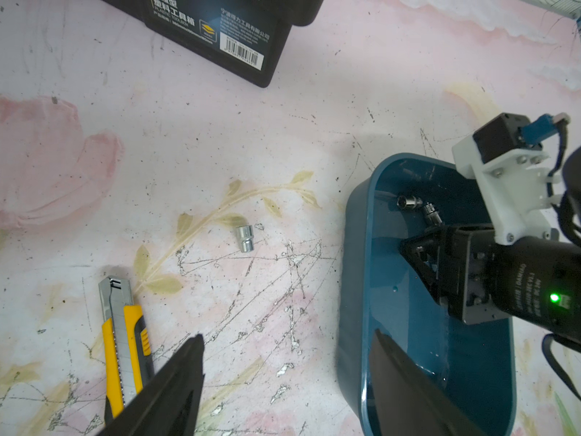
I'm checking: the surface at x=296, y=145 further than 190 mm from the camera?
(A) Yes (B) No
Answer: (A) Yes
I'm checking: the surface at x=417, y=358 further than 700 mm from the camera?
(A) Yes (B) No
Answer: (B) No
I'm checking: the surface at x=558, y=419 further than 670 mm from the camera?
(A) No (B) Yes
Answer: (A) No
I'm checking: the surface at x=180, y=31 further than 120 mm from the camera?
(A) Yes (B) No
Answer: (A) Yes
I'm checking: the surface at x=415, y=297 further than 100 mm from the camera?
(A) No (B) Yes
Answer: (B) Yes
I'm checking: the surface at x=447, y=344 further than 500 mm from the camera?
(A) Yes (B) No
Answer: (B) No
